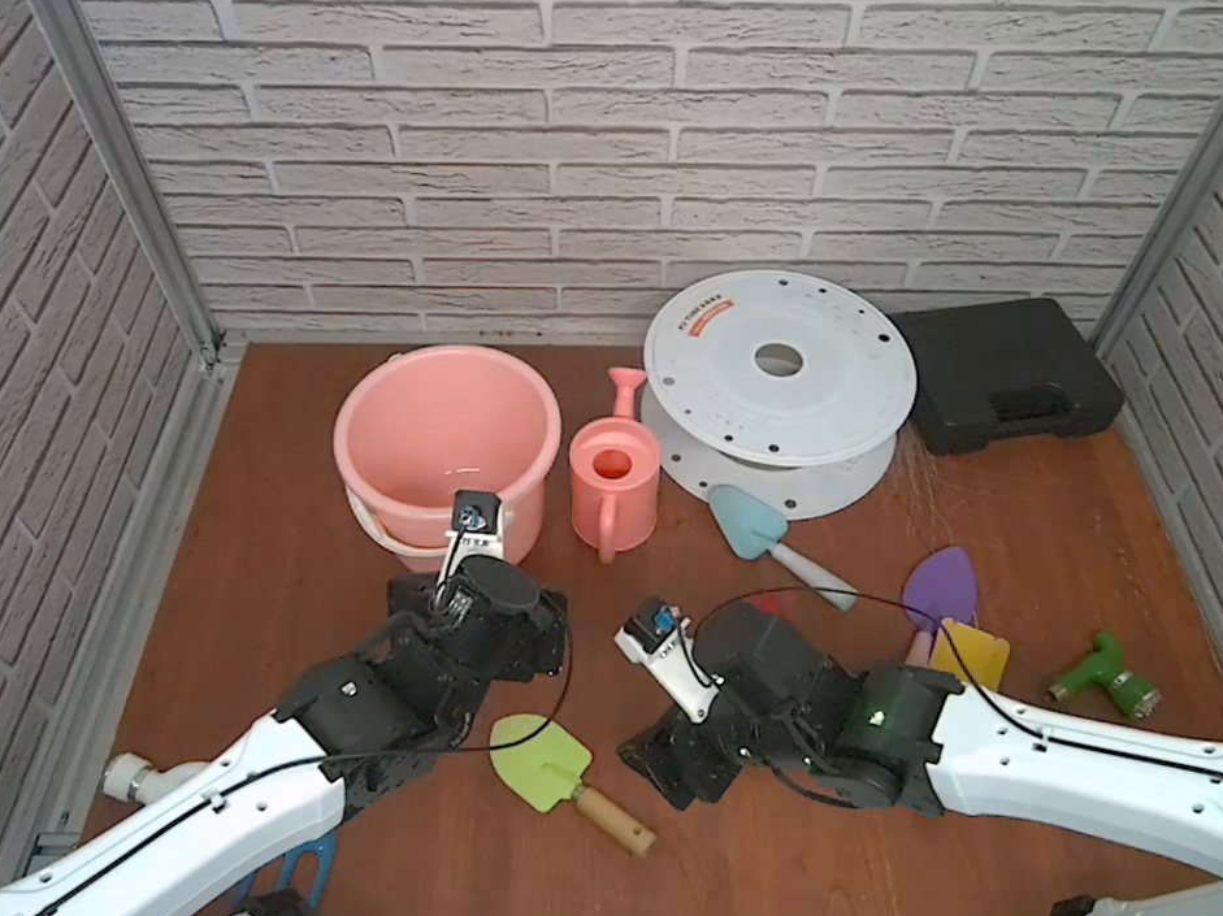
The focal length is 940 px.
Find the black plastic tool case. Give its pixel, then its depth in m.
(989, 372), 1.081 m
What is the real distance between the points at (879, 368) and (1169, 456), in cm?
38.0
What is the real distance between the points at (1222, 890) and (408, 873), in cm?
60.8
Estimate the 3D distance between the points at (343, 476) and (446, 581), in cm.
32.9
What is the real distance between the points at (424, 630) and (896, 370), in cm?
68.7
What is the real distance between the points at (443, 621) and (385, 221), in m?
0.668
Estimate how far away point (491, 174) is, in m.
1.067
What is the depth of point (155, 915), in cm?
45.7
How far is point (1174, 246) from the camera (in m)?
1.101
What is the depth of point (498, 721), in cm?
90.4
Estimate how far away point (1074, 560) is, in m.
1.027
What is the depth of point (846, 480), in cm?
109.6
